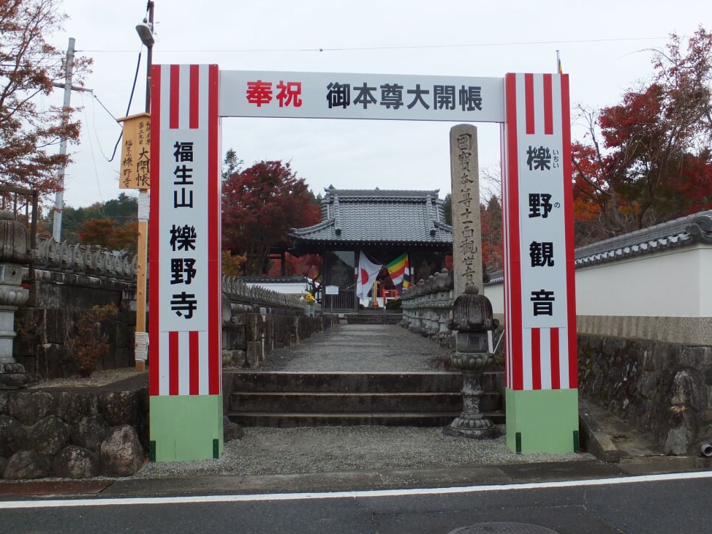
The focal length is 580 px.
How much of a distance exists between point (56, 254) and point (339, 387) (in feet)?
13.2

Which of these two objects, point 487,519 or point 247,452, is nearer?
point 487,519

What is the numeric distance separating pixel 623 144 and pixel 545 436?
35.9ft

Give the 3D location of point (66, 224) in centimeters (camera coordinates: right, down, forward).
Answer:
(-1989, -289, 3967)

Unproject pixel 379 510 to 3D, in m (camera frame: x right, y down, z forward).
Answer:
(0.16, 1.73, 4.10)

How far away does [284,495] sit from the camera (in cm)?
439

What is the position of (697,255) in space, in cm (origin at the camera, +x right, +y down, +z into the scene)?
(318, -11, 536)

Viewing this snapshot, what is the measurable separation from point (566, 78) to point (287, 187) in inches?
1247

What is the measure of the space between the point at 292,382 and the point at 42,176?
34.4 feet

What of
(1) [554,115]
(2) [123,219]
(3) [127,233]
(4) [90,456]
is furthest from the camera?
(2) [123,219]

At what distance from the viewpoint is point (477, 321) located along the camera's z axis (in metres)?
6.02

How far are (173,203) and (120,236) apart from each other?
17.8m

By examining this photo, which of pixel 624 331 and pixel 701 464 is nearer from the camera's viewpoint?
pixel 701 464

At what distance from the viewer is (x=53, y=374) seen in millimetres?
5760

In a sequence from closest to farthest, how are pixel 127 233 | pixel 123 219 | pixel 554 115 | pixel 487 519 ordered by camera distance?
pixel 487 519
pixel 554 115
pixel 127 233
pixel 123 219

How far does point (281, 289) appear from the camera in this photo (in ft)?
104

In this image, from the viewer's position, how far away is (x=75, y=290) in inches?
303

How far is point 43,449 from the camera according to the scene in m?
4.84

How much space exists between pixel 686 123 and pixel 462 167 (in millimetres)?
5356

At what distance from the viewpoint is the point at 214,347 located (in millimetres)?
5455

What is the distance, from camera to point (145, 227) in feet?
23.9

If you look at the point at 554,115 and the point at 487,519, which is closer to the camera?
the point at 487,519

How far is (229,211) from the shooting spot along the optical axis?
3428 centimetres
